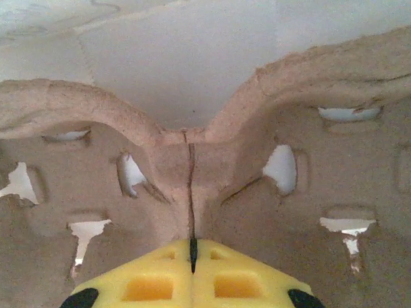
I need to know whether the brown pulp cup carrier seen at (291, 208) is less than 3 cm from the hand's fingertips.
no
